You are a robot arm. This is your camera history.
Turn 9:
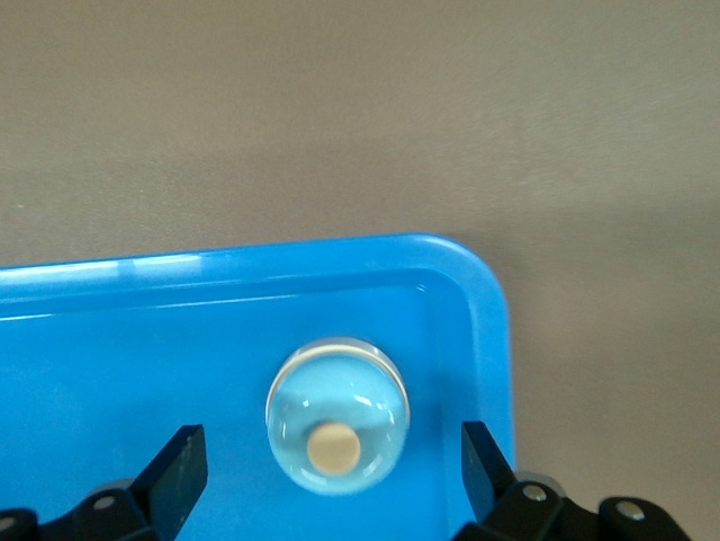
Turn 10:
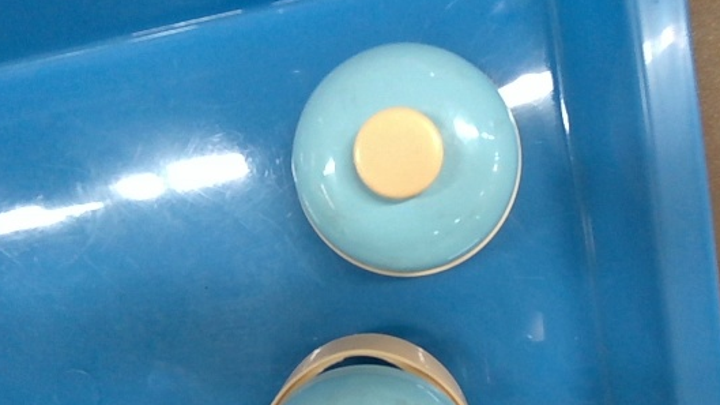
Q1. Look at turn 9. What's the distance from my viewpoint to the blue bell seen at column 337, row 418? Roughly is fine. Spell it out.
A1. Six inches.

